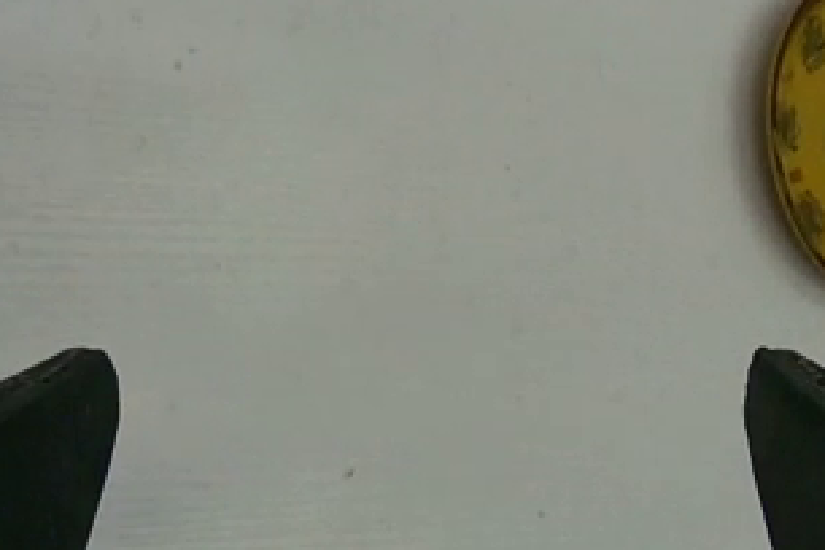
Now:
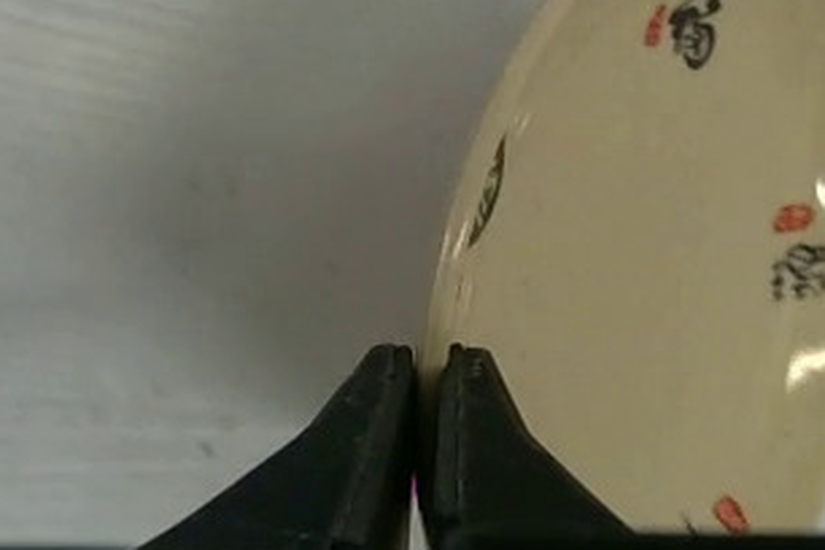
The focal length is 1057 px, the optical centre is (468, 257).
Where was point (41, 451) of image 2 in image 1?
[102, 81]
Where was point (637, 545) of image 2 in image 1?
on the gripper
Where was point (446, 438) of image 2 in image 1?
on the gripper
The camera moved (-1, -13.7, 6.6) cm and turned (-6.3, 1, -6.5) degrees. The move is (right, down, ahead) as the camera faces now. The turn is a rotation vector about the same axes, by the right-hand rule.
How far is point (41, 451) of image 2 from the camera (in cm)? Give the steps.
Same point in image 1: (102, 81)
Lens distortion: small
Corrected for the turn = (102, 81) rotated by (6.3, -1, 6.5) degrees = (101, -86)
Disparity in y = -86 - 451 = -537 px
Pixels from centre = -86 - 257 = -343 px
Depth = (focal length × move down - pixels from centre × move ahead) / disparity = (1057 × (-13.7) - (-343) × 6.6) / (-537) = (-14480.9 - (-2263.8)) / (-537) = -12217.1 / (-537) = 22.8 cm
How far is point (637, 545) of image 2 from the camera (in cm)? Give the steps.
Same point in image 1: it moves with the camera, so can't triangulate
Depth ≈ 3.4 cm
